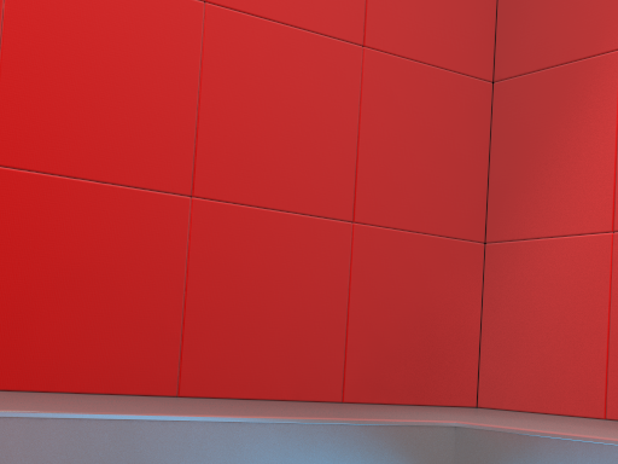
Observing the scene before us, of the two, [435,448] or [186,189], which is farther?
[186,189]

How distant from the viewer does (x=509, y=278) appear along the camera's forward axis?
3.14 metres

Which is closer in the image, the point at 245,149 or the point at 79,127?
the point at 79,127

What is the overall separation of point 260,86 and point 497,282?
3.07ft

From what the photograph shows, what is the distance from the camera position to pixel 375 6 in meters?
3.07

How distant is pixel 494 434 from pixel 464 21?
5.33ft

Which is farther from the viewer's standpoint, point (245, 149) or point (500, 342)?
point (500, 342)

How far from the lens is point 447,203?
10.4 feet

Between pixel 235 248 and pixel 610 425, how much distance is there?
1.03 m

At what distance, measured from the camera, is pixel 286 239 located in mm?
2853

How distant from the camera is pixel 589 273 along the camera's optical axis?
288 cm

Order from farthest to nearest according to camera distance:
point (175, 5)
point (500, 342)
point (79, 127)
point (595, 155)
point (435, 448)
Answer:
point (500, 342) > point (595, 155) > point (175, 5) > point (79, 127) > point (435, 448)

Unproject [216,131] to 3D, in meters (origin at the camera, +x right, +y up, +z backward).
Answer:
(-0.23, 0.26, -2.76)

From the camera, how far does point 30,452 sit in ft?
5.33

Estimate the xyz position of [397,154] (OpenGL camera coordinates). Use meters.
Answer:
(0.26, 0.22, -3.08)

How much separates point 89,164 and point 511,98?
1333 millimetres

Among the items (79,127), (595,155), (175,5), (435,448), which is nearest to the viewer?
(435,448)

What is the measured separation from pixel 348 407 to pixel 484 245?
2.90ft

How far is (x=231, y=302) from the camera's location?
2.75 metres

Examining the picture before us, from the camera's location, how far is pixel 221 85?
2.78 metres

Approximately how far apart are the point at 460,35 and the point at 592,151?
583 millimetres

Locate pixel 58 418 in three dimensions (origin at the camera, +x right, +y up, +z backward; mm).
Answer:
(-384, -287, -1652)

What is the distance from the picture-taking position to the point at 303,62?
2.92m
